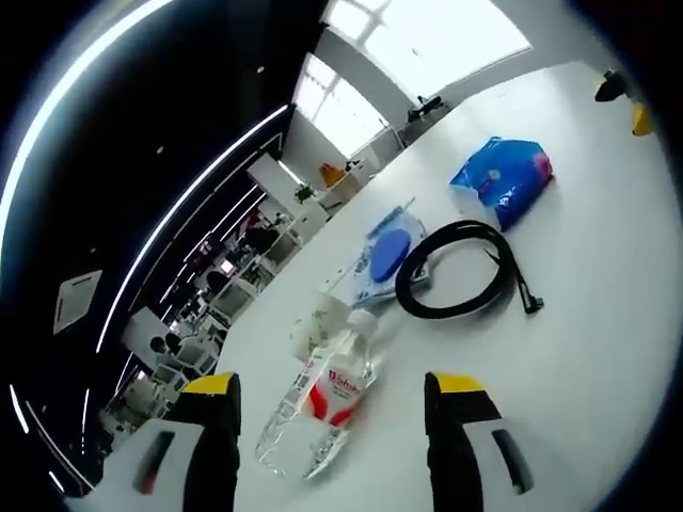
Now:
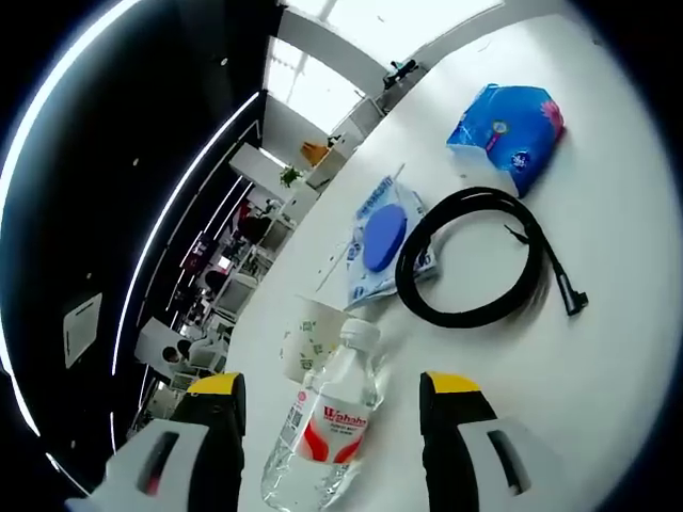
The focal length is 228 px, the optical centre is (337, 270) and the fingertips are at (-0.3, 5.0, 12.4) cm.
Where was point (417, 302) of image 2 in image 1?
[411, 302]
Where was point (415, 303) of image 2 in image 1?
[409, 303]
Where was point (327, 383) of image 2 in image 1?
[334, 353]
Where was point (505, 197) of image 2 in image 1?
[489, 229]
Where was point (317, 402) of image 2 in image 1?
[324, 367]
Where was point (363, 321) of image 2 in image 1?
[367, 312]
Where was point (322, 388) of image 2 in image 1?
[330, 356]
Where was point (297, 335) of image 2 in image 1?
[308, 321]
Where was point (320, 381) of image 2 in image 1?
[328, 352]
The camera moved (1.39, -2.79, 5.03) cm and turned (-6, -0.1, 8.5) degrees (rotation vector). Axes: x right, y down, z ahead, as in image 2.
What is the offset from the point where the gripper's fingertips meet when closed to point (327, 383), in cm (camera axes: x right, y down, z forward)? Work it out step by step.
Match in image 1: (334, 353)
Lens distortion: too large to triangulate
Depth ≈ 14.6 cm
Right of the camera ≈ -0.7 cm
Down from the camera ≈ 7.9 cm
From the fingertips = (right, down, depth) - fingertips = (-0.7, 7.9, 14.6) - (-0.3, 5.0, 12.4) = (-0.4, 2.9, 2.2) cm
Between the fingers? no
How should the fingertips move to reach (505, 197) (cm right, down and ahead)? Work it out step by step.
Match in image 1: (489, 229)
Lens distortion: too large to triangulate
Depth ≈ 13.6 cm
Right of the camera ≈ 13.3 cm
Down from the camera ≈ -5.8 cm
From the fingertips = (right, down, depth) - fingertips = (13.3, -5.8, 13.6) - (-0.3, 5.0, 12.4) = (13.6, -10.8, 1.2) cm
Between the fingers? no
